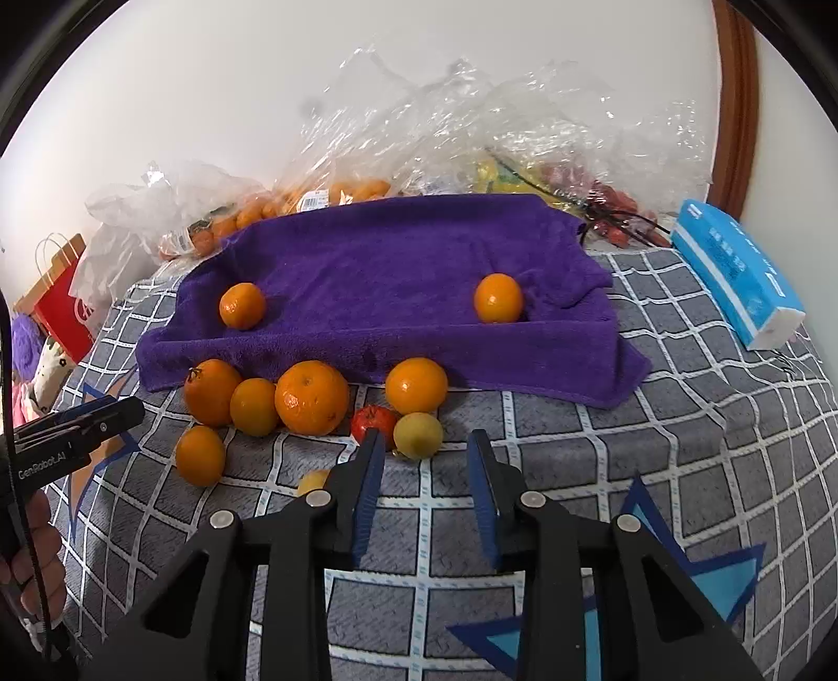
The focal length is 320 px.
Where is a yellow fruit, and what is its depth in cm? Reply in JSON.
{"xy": [418, 435], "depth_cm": 14.9}
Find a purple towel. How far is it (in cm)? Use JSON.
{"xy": [398, 273], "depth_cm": 26.9}
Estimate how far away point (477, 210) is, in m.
0.305
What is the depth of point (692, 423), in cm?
13.5
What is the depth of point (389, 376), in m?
0.171
